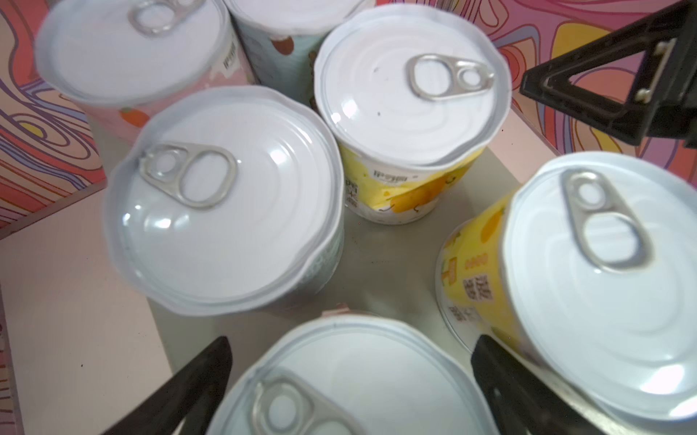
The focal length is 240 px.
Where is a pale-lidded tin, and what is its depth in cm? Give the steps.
Position in the image: (223, 204)
Edges: (104, 202), (341, 199)
Apparent span = √((341 − 104)² + (202 − 199)²) = 237 px
Actual span ≈ 7.4 cm
Distance = focal length × actual span ÷ apparent span = 240 × 7.4 ÷ 237 = 7.5 cm
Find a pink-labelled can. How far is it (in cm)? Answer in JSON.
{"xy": [124, 55], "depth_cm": 9.8}
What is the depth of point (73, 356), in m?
0.43
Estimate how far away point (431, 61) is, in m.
0.10
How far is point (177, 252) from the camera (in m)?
0.07
